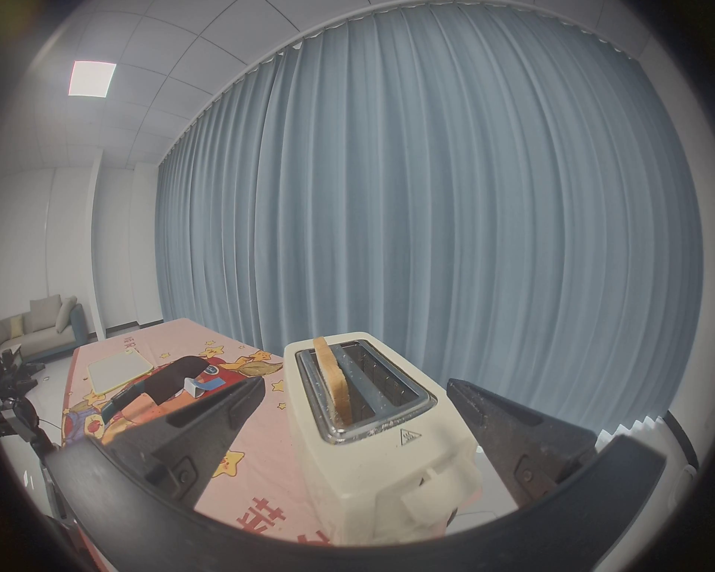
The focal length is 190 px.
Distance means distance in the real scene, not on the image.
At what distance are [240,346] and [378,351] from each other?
0.52 m

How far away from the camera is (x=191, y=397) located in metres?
0.29

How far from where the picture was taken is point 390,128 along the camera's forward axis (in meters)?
0.75

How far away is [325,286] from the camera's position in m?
1.01

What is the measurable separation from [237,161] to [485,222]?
162.1 centimetres

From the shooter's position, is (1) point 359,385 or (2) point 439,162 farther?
(2) point 439,162

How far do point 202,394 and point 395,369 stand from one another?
1.355ft

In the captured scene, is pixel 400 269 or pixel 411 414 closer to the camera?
pixel 411 414

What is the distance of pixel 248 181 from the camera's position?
44.36 inches

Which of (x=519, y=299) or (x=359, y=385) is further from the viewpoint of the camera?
(x=519, y=299)

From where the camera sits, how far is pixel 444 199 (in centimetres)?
72.1

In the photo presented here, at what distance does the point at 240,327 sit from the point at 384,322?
46.45 inches

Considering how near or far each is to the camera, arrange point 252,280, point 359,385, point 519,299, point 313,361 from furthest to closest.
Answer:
point 252,280 → point 519,299 → point 313,361 → point 359,385

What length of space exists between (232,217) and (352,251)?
103.0 cm

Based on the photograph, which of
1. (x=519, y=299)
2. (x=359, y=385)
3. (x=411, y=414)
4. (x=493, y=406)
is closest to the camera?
(x=493, y=406)

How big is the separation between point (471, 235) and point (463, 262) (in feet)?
0.38

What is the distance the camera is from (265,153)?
102.1cm

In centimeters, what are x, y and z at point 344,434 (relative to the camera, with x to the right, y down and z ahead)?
(-0.8, 10.1, 11.1)

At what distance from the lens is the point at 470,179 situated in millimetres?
670

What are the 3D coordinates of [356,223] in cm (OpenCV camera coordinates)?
(-0.3, -29.4, 88.5)

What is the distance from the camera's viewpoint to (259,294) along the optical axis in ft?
3.79

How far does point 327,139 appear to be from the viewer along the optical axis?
88.1cm

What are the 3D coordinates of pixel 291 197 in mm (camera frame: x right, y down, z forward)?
(-381, -511, 1029)
